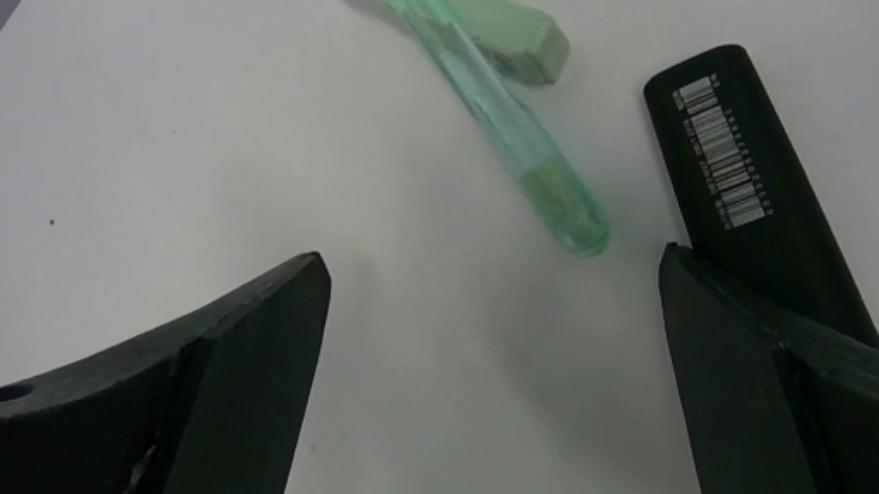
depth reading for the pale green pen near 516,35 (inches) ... 6
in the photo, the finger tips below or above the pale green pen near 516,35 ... below
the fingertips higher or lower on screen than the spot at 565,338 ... higher
